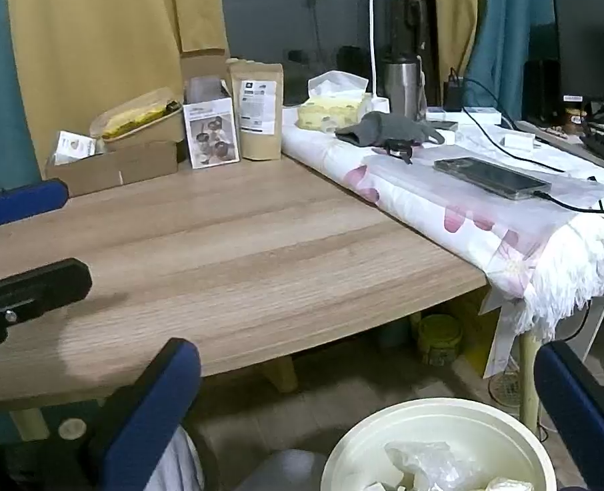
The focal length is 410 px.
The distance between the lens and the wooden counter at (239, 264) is 45.4 cm.
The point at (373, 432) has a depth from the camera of 41.4 cm.
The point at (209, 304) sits 39.6 cm from the camera.
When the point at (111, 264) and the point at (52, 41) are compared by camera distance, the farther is the point at (52, 41).
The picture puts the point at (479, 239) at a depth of 40.8 cm.
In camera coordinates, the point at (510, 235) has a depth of 39.0 cm.
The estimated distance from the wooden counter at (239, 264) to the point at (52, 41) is 59.3 cm.
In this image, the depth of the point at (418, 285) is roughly 39.2 cm.
